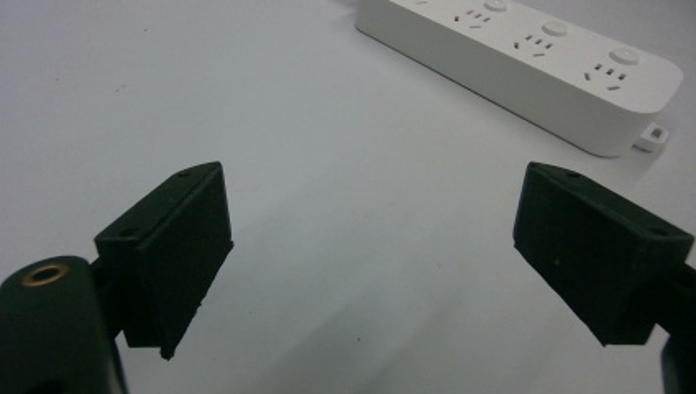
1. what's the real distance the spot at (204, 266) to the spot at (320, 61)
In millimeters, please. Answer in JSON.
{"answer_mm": 192}
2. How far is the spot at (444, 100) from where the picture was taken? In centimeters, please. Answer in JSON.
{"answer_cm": 22.1}
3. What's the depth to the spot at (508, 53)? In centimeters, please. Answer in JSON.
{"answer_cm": 20.0}
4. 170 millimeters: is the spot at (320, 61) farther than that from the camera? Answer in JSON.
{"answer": true}
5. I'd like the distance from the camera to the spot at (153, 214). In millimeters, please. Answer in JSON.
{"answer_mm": 73}
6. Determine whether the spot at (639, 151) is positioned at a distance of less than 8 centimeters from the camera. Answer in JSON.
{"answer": false}
